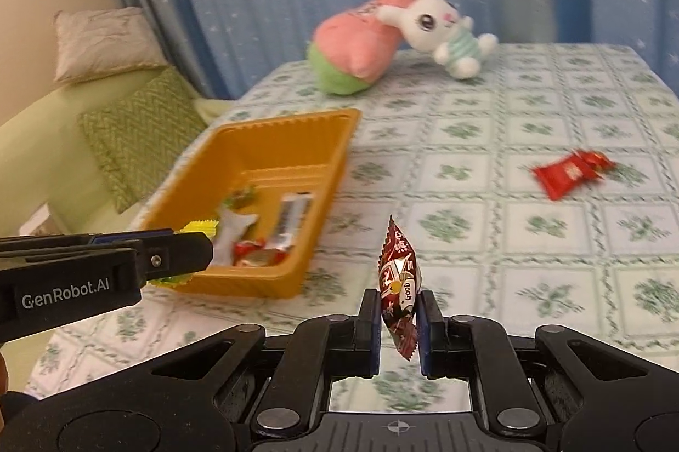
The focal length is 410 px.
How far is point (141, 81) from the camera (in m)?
1.21
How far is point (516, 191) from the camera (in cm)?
42.3
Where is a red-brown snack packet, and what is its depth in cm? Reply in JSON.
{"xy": [397, 267], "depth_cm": 14.2}
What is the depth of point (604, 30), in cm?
76.2
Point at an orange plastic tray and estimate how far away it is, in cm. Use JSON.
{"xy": [293, 153], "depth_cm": 52.6}
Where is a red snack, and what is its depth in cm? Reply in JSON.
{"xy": [561, 177], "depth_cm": 40.5}
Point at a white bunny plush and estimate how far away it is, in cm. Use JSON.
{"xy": [430, 24], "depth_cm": 61.0}
